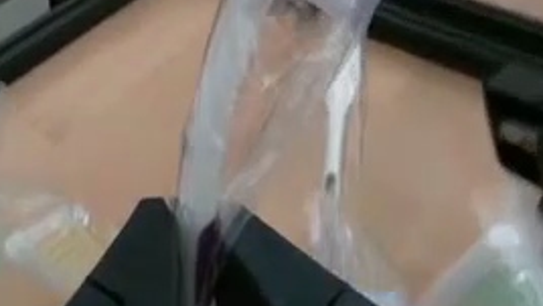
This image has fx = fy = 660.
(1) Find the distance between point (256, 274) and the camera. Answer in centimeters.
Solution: I'd estimate 8.0 centimeters.
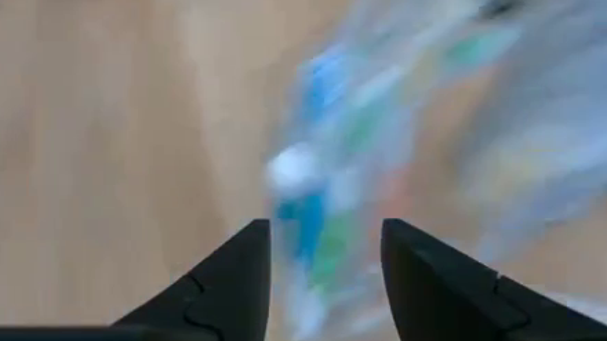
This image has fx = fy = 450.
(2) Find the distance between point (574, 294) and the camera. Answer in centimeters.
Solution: I'd estimate 30.5 centimeters.
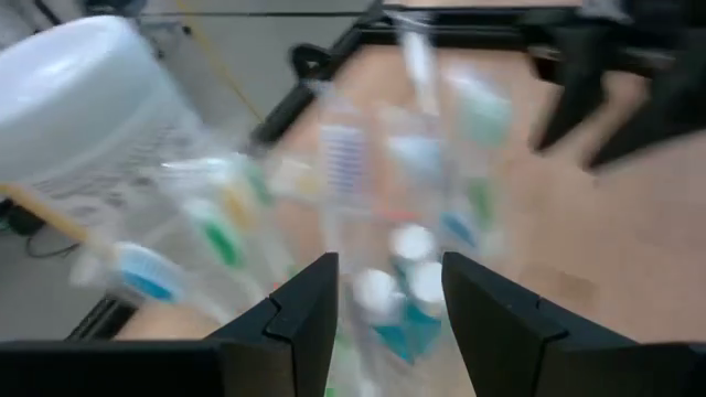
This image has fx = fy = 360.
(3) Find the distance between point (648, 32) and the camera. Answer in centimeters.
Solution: I'd estimate 20.3 centimeters.
